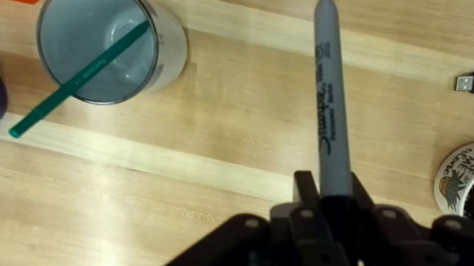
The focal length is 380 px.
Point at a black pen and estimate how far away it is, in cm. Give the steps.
Position in the image: (332, 95)
Edge pixels: (316, 97), (344, 96)
Size in the image = sqrt((344 - 316)^2 + (97 - 96)^2) = 28 px
Physical size: about 1.2 cm
Distance from the camera = focal length * physical size / size in the image = 380 * 1.2 / 28 = 16.3 cm
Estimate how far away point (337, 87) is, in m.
0.168
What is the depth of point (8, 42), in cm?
32.2
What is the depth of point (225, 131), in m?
0.334
